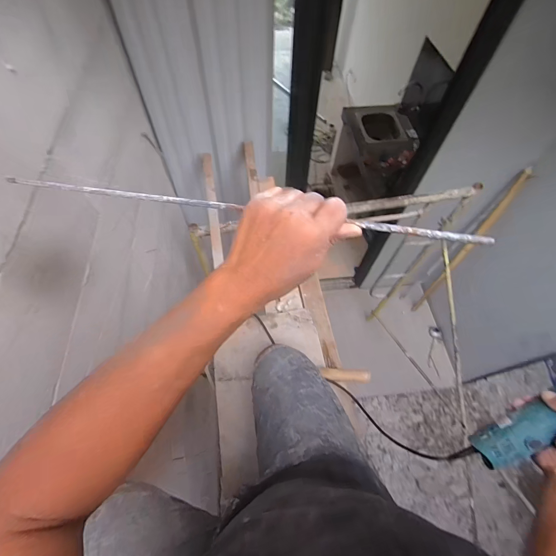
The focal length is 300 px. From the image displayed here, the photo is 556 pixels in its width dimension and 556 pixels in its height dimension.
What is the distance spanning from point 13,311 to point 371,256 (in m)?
2.430

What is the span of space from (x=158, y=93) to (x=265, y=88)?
415 mm

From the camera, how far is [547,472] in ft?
1.524

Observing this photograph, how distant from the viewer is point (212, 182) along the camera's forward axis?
1.192 meters

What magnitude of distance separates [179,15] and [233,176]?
626mm

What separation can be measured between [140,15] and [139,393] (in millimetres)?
1207

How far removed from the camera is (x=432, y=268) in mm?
2641

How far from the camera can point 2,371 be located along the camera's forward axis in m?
0.446

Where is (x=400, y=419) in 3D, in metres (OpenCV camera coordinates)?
(1.010, 1.163, 2.515)

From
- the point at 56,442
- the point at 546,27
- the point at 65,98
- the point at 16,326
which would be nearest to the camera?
the point at 56,442

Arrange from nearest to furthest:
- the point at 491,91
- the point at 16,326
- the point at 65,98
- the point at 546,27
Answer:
1. the point at 16,326
2. the point at 65,98
3. the point at 546,27
4. the point at 491,91

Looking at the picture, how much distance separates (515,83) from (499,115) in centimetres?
14.1

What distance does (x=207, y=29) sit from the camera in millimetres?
965

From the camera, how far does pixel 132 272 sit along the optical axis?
0.959 metres

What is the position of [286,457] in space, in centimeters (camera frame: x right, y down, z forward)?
(1.6, 32.5, 55.4)

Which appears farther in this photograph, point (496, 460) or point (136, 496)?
point (136, 496)

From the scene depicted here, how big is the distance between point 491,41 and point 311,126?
76.6cm

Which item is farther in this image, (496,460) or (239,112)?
(239,112)

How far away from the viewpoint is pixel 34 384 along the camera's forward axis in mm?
506

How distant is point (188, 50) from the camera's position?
1.015 metres

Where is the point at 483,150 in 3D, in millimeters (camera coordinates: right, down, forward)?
(989, -618, 1420)

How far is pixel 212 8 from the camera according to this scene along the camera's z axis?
0.919m
